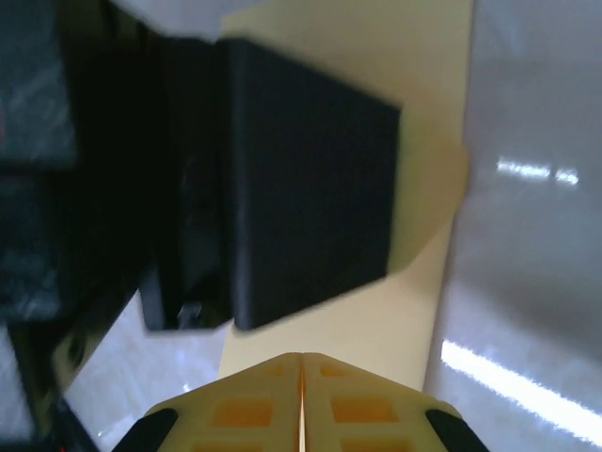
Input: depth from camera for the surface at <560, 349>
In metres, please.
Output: 0.095
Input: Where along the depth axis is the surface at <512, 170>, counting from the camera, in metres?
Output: 0.096
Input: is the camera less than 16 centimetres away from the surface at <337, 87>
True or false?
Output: True.
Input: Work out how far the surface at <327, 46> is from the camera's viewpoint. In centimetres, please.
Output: 12.4
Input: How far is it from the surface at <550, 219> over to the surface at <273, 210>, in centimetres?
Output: 7.3
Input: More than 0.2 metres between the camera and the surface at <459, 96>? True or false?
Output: False.
